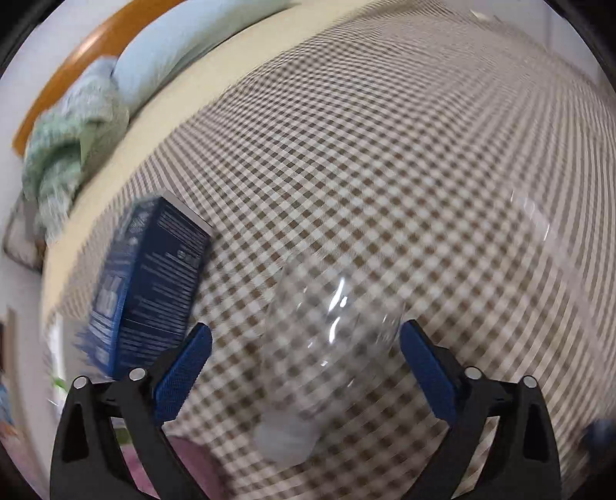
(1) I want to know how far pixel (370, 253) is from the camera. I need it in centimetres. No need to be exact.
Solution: 14 centimetres
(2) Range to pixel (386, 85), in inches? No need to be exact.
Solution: 8 inches
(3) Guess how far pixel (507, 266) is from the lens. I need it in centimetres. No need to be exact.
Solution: 11 centimetres
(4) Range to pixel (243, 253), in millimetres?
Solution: 167 millimetres
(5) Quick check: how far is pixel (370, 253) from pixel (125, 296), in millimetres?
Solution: 145 millimetres
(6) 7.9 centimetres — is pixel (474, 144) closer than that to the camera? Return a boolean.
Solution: false
